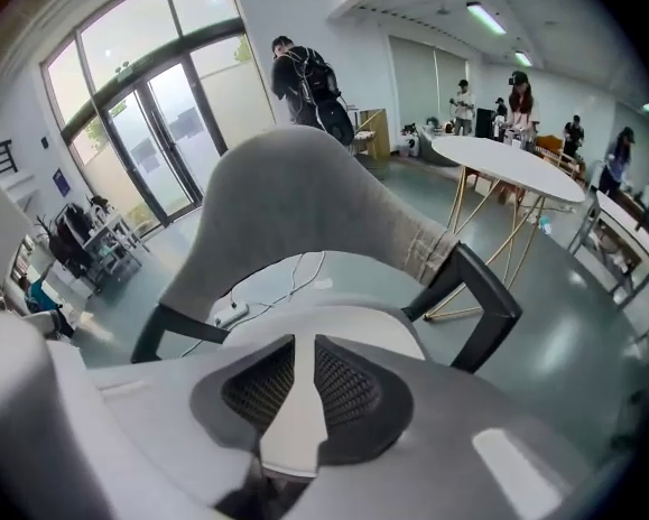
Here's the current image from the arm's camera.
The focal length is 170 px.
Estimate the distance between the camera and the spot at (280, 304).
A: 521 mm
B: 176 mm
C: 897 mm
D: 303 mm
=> C: 897 mm
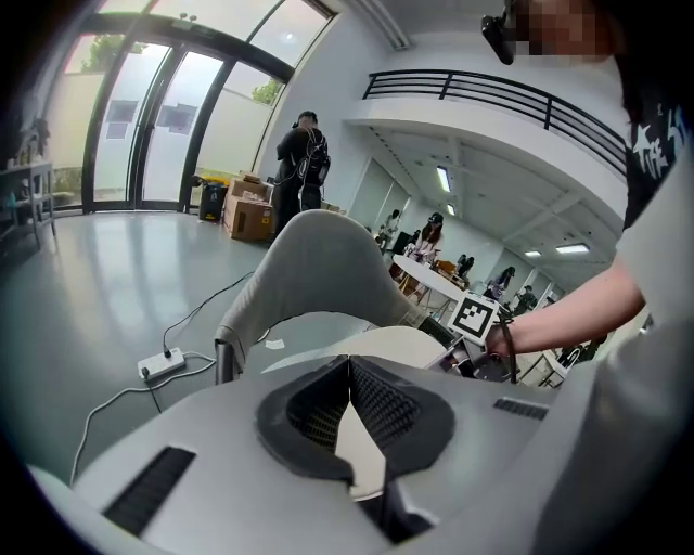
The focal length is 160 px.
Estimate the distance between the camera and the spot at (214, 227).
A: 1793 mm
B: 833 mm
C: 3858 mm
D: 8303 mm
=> A: 1793 mm
